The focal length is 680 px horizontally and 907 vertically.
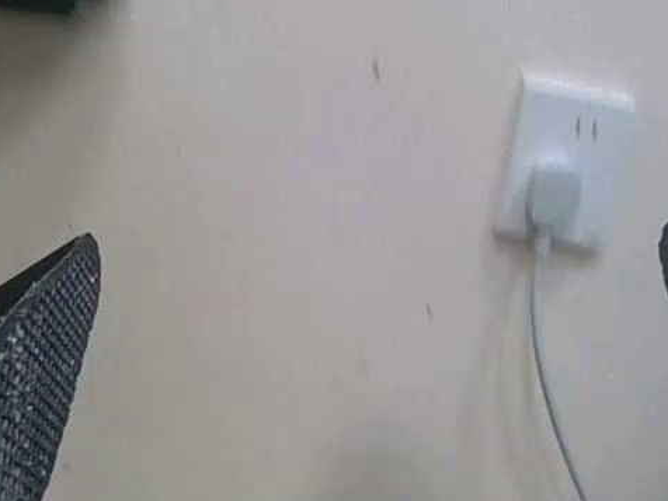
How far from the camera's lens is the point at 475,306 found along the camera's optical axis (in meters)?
0.567

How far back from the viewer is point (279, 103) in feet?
1.621

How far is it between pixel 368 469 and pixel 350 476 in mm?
17

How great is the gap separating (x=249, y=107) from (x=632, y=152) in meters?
0.307

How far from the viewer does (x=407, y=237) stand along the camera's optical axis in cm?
54.0

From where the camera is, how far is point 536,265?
56.1 cm

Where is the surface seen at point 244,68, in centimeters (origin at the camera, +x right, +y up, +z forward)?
(-6.3, 9.8, 48.3)

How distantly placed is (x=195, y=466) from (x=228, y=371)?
0.074 m

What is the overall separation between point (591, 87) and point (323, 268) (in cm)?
23.4

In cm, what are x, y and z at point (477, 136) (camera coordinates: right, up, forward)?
(11.1, 6.6, 52.4)

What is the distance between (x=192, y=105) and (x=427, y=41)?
0.572 ft

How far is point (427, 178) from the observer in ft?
1.731

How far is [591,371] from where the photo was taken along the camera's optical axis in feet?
1.972

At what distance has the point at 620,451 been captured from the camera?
2.072 ft

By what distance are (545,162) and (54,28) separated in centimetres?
37.2

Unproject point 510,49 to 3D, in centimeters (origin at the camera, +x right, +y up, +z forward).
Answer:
(13.2, 11.3, 50.8)

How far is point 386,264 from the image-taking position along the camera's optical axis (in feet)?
1.785

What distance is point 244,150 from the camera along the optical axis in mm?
500
